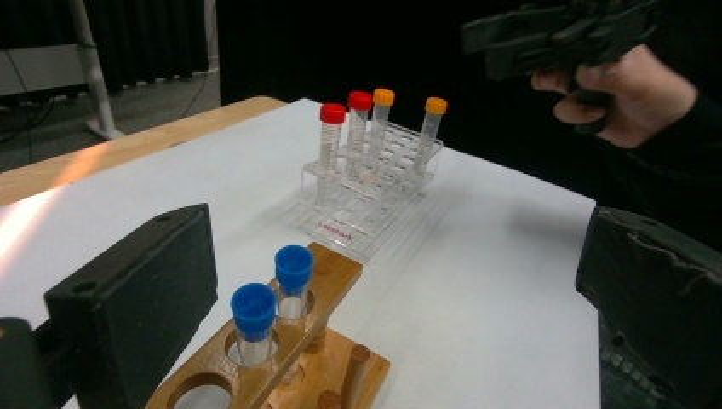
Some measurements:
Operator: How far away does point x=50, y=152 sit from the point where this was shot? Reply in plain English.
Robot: Point x=50, y=152 sits about 1502 mm away.
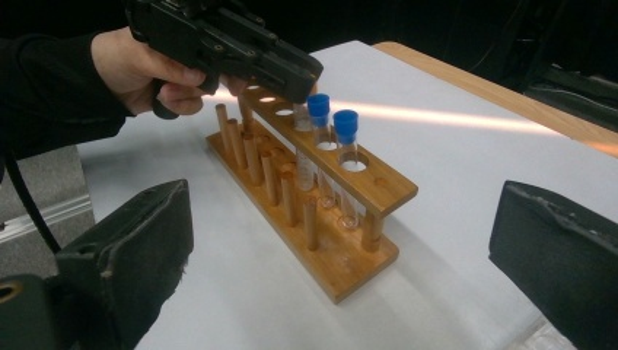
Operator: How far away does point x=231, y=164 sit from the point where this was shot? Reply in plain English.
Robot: Point x=231, y=164 sits about 337 mm away.
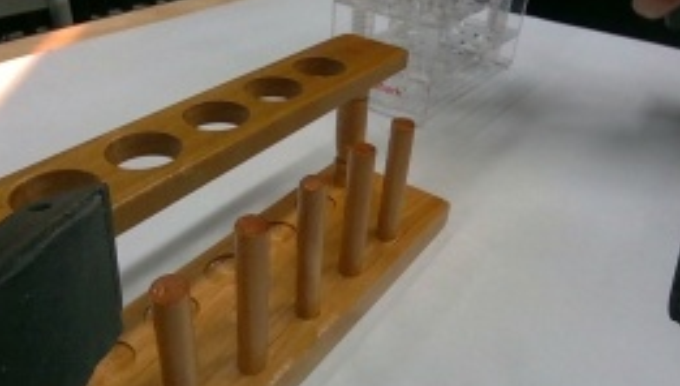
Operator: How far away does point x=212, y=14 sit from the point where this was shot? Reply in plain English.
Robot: Point x=212, y=14 sits about 558 mm away.
